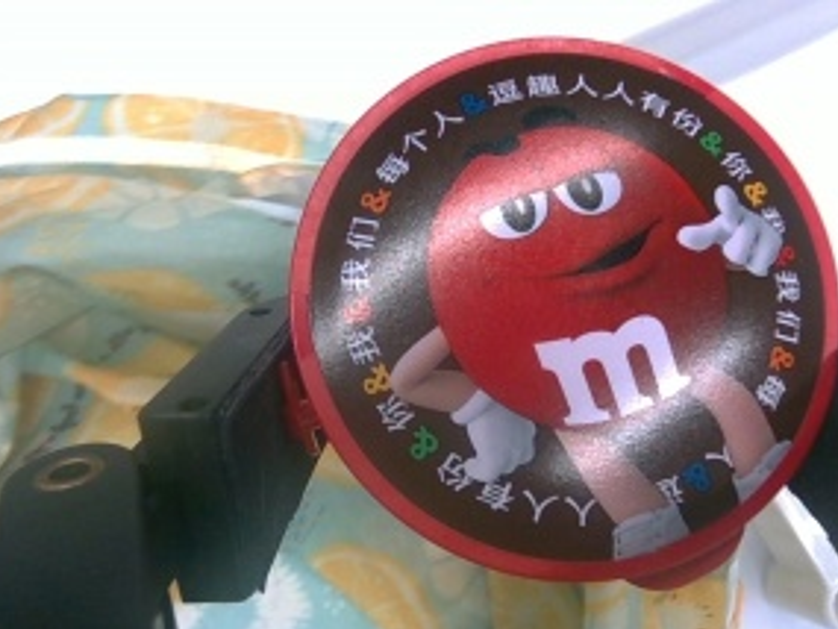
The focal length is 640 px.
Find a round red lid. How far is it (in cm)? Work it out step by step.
Location: (563, 289)
Edge pixels: (319, 186), (814, 433)
Apparent span = √((814 − 319)² + (433 − 186)²) = 553 px
Physical span ≈ 6.1 cm
Depth = focal length × physical span / apparent span = 640 × 6.1 / 553 = 7.1 cm
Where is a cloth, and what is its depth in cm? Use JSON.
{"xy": [83, 230], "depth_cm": 15.2}
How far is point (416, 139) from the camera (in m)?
0.071
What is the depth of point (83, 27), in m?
0.228
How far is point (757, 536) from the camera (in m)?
0.212
